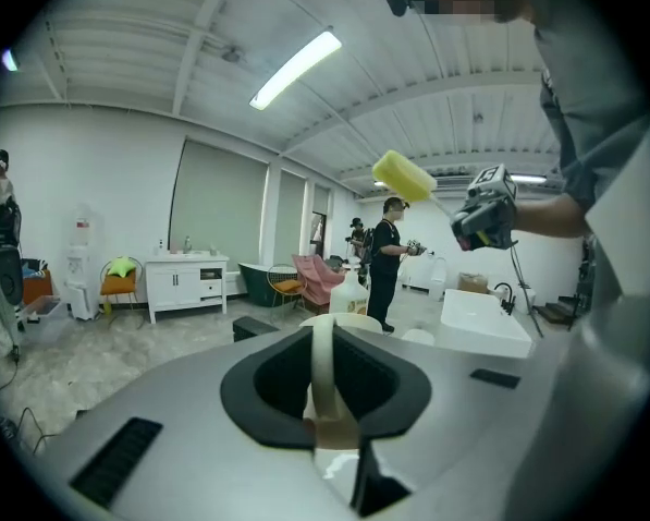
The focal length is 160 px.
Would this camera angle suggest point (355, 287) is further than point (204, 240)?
No

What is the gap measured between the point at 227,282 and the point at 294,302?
1.179 meters

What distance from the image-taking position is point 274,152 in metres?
2.715

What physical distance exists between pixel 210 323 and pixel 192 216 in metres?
1.579

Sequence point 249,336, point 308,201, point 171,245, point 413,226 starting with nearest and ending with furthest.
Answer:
1. point 249,336
2. point 171,245
3. point 308,201
4. point 413,226

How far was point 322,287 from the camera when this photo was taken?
2.246m

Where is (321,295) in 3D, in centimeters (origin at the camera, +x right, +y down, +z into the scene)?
(-4.4, 49.1, 224.1)

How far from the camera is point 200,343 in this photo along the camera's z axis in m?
1.327

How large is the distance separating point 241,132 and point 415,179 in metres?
2.972

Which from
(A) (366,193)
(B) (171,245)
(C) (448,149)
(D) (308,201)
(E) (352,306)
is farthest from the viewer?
(A) (366,193)

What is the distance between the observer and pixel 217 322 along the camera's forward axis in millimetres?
1777

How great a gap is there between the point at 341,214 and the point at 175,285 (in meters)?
4.030

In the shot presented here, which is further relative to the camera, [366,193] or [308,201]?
[366,193]

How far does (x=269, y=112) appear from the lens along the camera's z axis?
173.8 centimetres

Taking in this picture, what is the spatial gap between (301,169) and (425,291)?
14.586 feet

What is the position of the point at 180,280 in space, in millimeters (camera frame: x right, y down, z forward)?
(-1705, 270, 1542)

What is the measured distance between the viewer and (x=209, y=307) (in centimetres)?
205.9

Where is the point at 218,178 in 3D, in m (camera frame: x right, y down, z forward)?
(-1.735, -1.319, 2.160)

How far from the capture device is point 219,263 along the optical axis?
190.4cm

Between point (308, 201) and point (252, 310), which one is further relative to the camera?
point (308, 201)

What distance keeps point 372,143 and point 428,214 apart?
259.3 centimetres

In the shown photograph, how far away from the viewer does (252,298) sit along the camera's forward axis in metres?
2.442

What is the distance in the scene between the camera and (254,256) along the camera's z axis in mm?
2902
